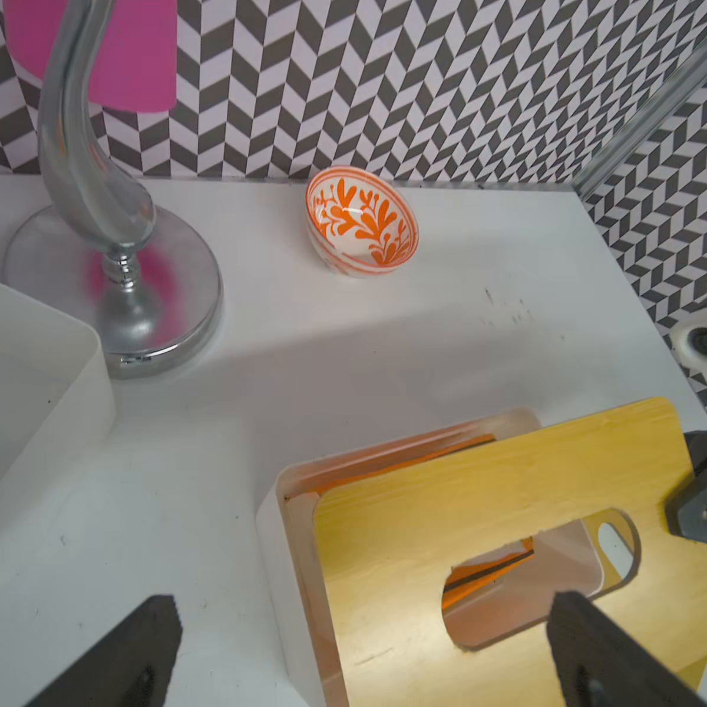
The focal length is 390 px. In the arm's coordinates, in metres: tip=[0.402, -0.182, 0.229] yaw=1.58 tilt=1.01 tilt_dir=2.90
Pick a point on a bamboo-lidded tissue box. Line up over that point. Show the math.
Bamboo-lidded tissue box: pixel (427, 538)
Where the gripper would land: (234, 605)
Error right in the picture ≈ 0.060 m
Error up in the picture ≈ 0.023 m
Picture right, in the arm's axes = (cos(yaw), sin(yaw)) = (cos(1.58), sin(1.58)) = (-0.009, 1.000)
Picture up, in the arm's axes = (-sin(yaw), cos(yaw)) = (-1.000, -0.009)
Move = error right × picture right + error up × picture up = 0.060 × (-0.009, 1.000) + 0.023 × (-1.000, -0.009) = (-0.024, 0.060) m
New position = tip + move = (0.402, -0.182) + (-0.024, 0.060) = (0.378, -0.122) m
Distance to move = √((-0.024)² + 0.060²) = 0.065 m
Already lined up (within 0.02 m)? 0.065 ≥ 0.02, so no
